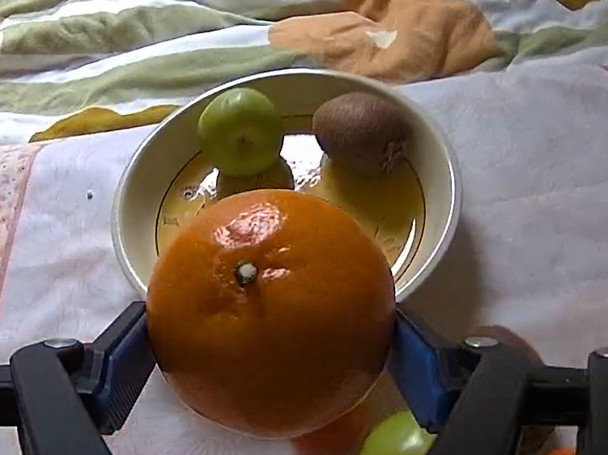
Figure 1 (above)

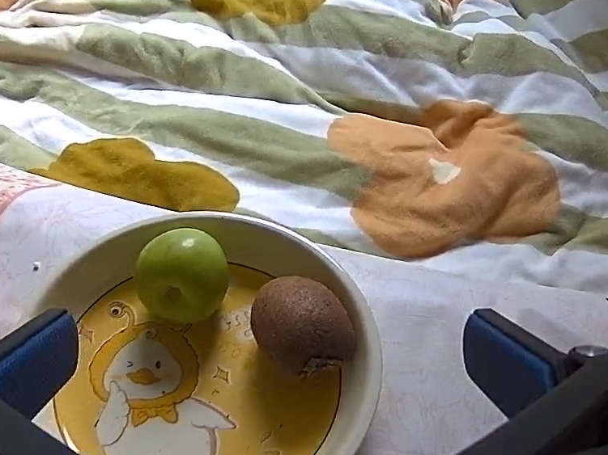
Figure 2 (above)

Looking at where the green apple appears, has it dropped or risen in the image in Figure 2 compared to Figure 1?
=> Dropped
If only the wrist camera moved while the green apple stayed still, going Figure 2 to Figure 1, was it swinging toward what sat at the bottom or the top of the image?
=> The bottom
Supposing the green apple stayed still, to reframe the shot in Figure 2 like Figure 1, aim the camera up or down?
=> Down
